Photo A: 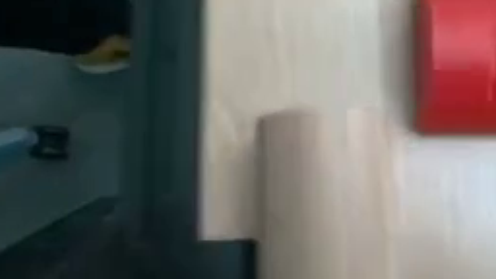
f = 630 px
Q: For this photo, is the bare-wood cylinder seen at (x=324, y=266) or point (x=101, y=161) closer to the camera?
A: The bare-wood cylinder seen at (x=324, y=266)
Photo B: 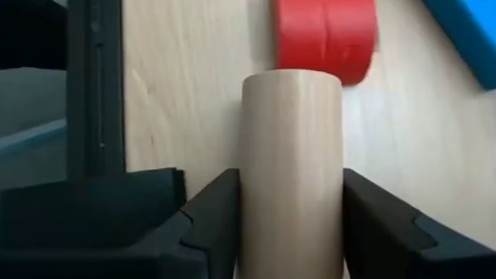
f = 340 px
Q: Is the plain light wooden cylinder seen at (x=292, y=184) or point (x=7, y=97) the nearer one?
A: The plain light wooden cylinder seen at (x=292, y=184)
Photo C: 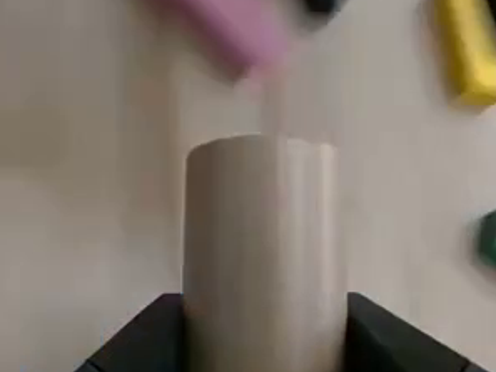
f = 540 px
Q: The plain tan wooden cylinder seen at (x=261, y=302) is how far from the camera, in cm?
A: 8.4cm
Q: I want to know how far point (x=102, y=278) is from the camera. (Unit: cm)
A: 17.3cm
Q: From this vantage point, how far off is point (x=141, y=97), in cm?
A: 20.8cm
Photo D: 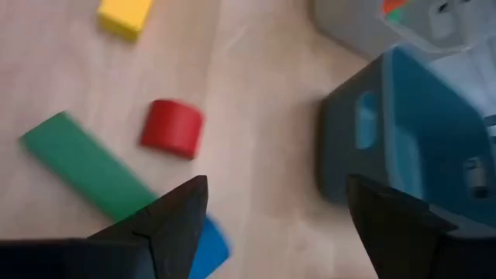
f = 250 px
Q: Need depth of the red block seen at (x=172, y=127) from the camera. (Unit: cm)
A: 15.1cm
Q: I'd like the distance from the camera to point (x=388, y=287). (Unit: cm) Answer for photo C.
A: 22.5cm
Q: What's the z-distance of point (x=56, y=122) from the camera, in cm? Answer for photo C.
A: 18.8cm
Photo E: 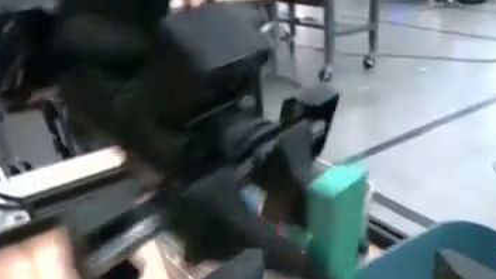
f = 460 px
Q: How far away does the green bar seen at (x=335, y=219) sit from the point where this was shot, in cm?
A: 19.4cm
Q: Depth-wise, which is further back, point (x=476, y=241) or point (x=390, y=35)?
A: Point (x=390, y=35)
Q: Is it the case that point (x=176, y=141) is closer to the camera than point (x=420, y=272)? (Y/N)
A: Y
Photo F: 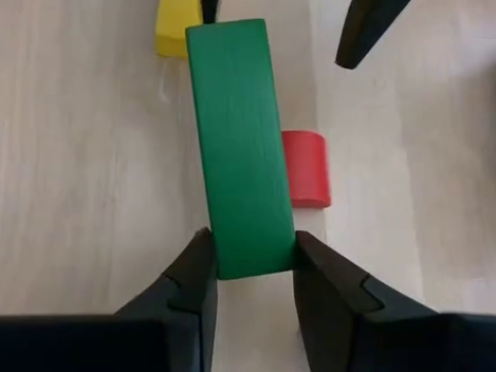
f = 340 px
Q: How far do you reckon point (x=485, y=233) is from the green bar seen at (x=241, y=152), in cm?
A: 15.2cm
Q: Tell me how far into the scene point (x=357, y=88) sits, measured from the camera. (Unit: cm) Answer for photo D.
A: 20.9cm
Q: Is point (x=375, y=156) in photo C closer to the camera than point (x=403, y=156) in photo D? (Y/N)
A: Y
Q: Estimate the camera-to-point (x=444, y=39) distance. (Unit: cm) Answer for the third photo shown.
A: 30.7cm
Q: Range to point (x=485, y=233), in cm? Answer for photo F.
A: 18.0cm
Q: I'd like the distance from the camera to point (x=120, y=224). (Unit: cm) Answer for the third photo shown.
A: 18.4cm
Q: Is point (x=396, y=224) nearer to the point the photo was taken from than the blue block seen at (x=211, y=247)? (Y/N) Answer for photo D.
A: Y
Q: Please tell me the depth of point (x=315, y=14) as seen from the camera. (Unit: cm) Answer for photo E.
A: 437.7cm
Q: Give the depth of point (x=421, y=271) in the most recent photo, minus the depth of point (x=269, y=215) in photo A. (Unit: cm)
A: 3.1cm
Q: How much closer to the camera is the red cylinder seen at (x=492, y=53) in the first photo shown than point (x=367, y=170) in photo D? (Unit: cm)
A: 4.3cm
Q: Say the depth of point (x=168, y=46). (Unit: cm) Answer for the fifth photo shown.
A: 22.4cm
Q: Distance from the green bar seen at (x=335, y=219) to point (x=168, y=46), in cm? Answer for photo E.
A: 11.2cm
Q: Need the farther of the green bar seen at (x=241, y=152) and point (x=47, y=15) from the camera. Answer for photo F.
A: Point (x=47, y=15)
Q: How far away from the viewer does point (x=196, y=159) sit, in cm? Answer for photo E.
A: 23.7cm
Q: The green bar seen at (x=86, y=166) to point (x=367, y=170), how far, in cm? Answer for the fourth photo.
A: 17.4cm
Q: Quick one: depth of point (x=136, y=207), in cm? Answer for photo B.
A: 10.3cm
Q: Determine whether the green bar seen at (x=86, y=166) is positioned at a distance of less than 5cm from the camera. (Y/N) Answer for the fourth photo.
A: N
